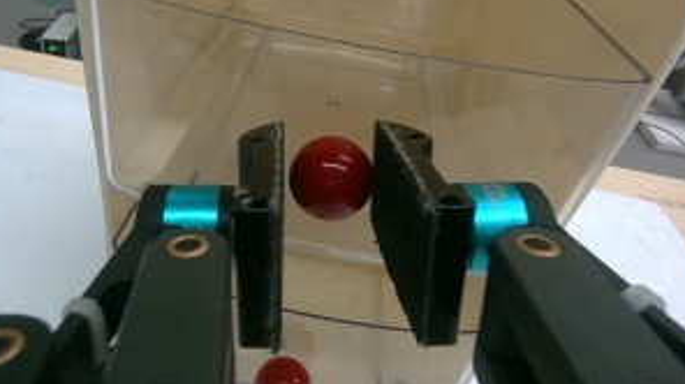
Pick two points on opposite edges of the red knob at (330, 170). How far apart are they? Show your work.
Actual span ≈ 1.9 cm
Opposite edges: (330, 137), (330, 220)
Apparent span = 220 - 137 = 83 px
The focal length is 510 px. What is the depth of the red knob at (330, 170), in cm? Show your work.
Depth = focal length * actual span / apparent span = 510 * 1.9 / 83 = 11.7 cm
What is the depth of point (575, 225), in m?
0.32
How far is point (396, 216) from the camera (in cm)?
9.3
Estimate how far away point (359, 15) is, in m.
0.26
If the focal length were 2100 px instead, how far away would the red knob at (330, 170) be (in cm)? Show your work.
Depth = focal length * actual span / apparent span = 2100 * 1.9 / 83 = 48.1 cm
